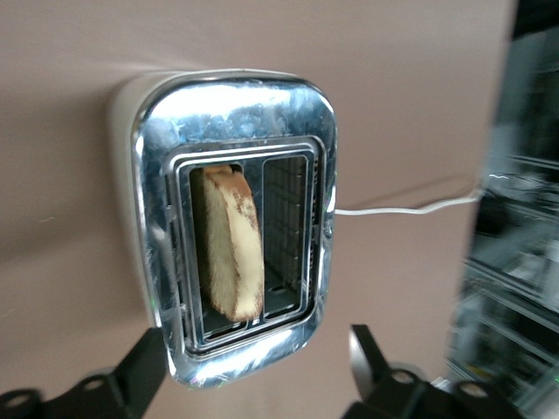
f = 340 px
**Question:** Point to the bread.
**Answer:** (229,245)

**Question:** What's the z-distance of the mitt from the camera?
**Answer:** This photo doesn't show any mitt.

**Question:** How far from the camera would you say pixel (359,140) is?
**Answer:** 19.8in

